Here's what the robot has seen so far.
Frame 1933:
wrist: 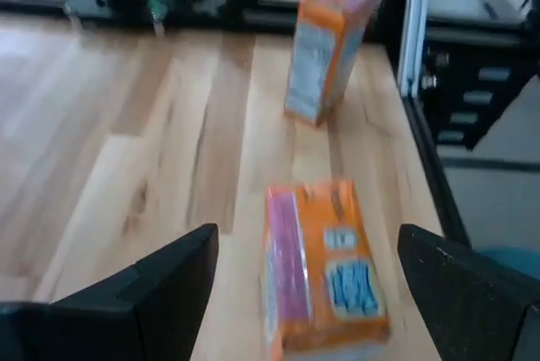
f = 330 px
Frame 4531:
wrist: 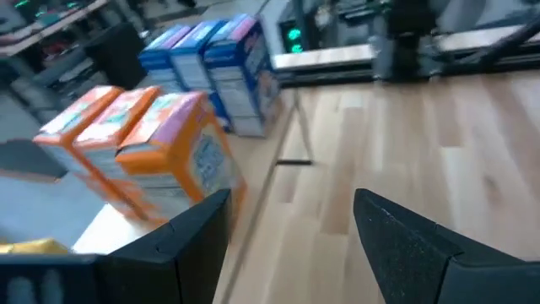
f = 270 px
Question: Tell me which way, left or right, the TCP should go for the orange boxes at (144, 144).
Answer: Left

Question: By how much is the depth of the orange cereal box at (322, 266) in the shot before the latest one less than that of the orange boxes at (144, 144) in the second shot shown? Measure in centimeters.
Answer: 4.4 cm

